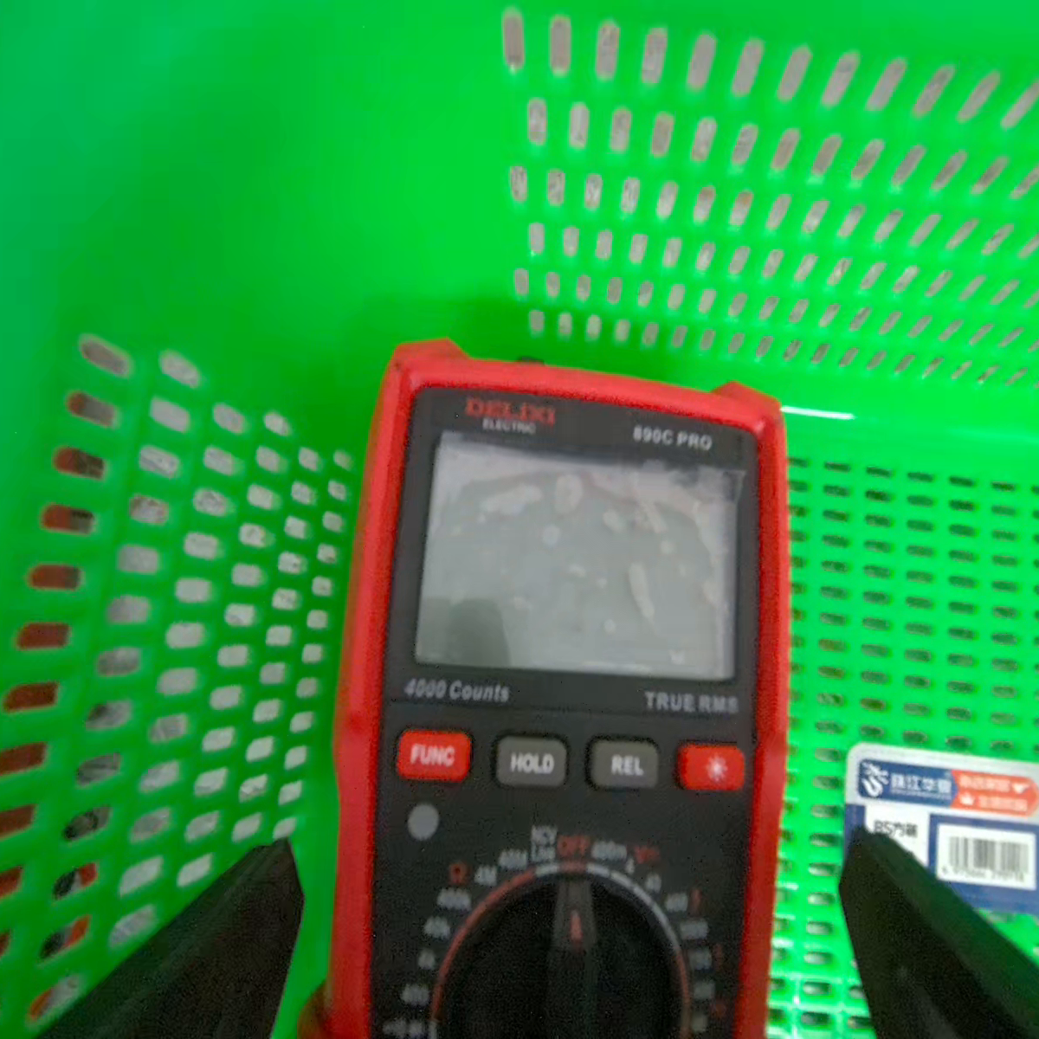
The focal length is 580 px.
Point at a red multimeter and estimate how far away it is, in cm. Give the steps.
Pixel: (563, 557)
Edges: (341, 688), (787, 709)
Size in the image = sqrt((787 - 341)^2 + (709 - 688)^2) = 446 px
Physical size ≈ 7.4 cm
Distance from the camera = focal length * physical size / size in the image = 580 * 7.4 / 446 = 9.6 cm
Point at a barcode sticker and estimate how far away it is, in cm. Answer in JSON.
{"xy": [951, 837], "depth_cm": 14.6}
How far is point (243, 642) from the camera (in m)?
0.11
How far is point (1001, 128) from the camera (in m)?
0.09
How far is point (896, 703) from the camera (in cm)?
15.0
